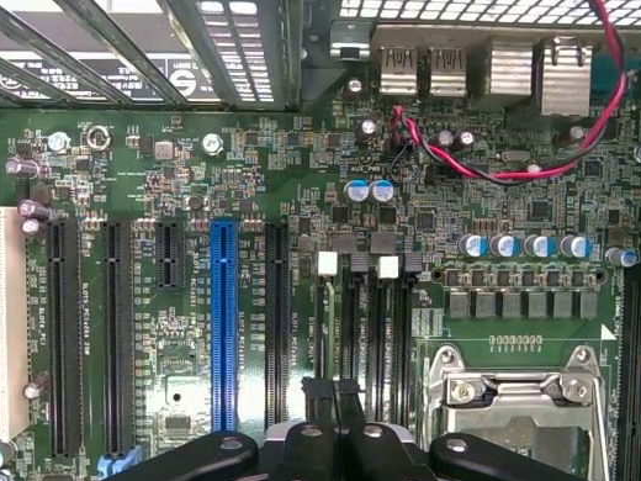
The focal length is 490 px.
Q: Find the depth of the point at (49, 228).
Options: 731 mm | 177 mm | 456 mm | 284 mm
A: 177 mm
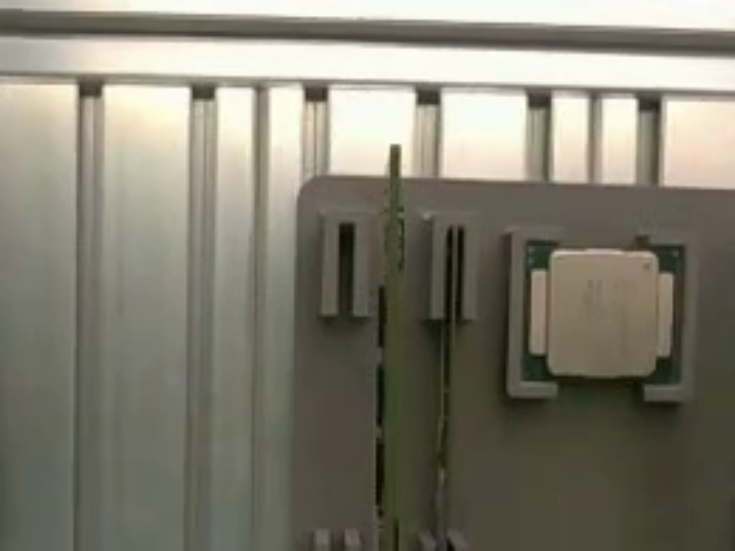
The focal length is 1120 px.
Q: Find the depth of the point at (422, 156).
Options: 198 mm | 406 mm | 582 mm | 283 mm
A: 406 mm
